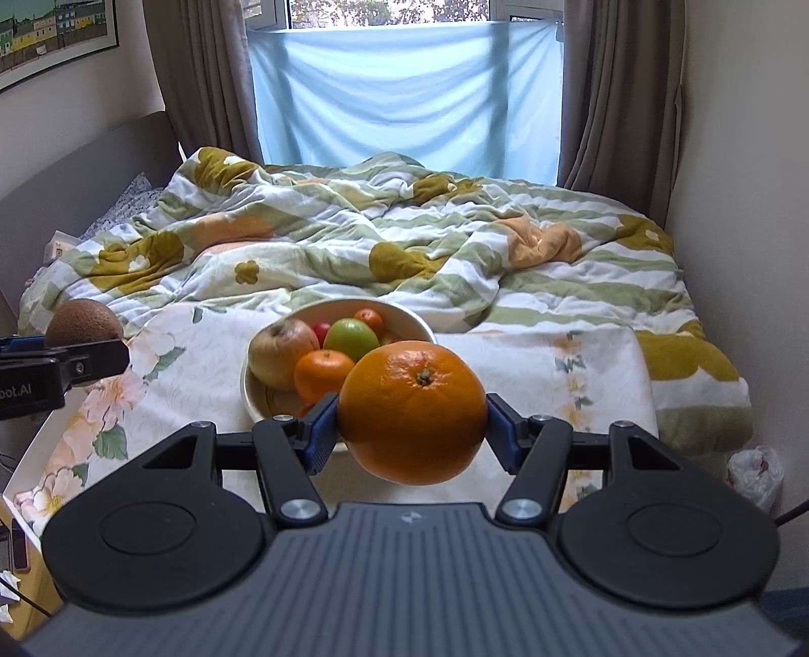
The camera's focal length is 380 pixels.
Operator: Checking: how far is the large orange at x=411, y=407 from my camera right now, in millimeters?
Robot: 109 mm
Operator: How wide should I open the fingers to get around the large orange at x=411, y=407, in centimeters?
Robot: 4.8 cm
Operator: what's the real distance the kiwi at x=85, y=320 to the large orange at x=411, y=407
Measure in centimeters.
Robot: 16.5 cm
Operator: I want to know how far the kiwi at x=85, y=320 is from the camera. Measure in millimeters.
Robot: 135 mm
